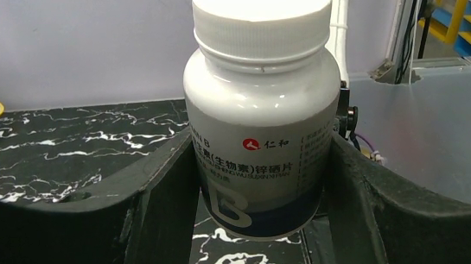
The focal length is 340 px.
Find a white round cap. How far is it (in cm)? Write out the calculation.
Pixel: (256, 15)
Endpoints: (194, 16), (329, 16)
Apparent span = 329 - 194 = 135 px
Actual span ≈ 3.5 cm
Depth = focal length * actual span / apparent span = 340 * 3.5 / 135 = 8.8 cm
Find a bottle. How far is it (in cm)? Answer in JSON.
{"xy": [261, 76], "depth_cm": 9.0}
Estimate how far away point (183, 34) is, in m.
0.682
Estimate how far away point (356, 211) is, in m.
0.090
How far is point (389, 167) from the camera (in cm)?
53.3
